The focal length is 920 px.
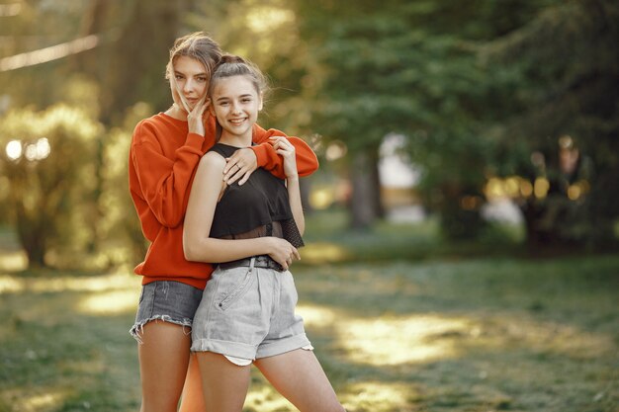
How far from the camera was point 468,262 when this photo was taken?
17.0 m

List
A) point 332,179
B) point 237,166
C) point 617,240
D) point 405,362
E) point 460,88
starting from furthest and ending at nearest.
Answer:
point 332,179 > point 617,240 > point 460,88 > point 405,362 > point 237,166

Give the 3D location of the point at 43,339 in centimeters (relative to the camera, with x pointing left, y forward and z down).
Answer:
(254, 877, 127)

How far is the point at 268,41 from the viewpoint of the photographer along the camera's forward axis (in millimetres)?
18172

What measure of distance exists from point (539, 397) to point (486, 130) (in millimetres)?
8153

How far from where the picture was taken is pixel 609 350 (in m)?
8.01

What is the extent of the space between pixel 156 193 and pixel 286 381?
0.81 meters

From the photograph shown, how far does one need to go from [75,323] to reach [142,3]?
12404 mm

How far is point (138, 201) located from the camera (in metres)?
3.45

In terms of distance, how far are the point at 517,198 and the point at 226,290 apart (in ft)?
55.9

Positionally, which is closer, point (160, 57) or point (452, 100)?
point (452, 100)

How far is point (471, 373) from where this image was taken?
7199 millimetres

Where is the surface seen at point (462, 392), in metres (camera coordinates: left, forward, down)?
(-1.07, 6.46, 1.31)

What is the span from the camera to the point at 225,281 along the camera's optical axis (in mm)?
3221

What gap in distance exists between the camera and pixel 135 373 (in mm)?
7281

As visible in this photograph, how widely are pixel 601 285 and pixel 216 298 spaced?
1060cm

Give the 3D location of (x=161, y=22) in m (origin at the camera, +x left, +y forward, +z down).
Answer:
(3.36, 20.86, -4.17)

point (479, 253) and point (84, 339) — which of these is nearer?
point (84, 339)

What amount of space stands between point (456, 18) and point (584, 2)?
7.14m

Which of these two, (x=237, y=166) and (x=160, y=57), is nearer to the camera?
(x=237, y=166)

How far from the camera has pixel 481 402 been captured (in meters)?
6.14

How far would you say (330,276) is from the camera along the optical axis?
50.1 feet

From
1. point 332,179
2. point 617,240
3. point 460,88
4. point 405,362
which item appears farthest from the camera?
point 332,179
